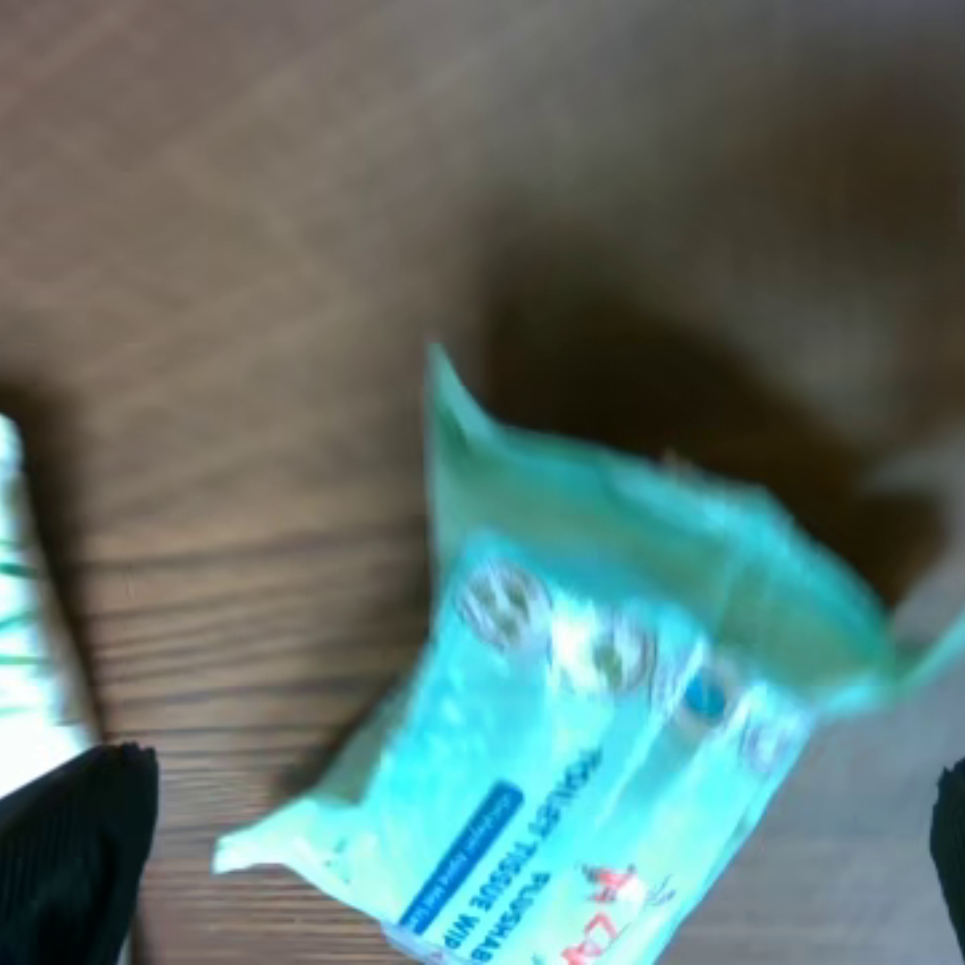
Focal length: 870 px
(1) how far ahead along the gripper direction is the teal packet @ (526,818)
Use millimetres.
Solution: Looks like 24 mm.
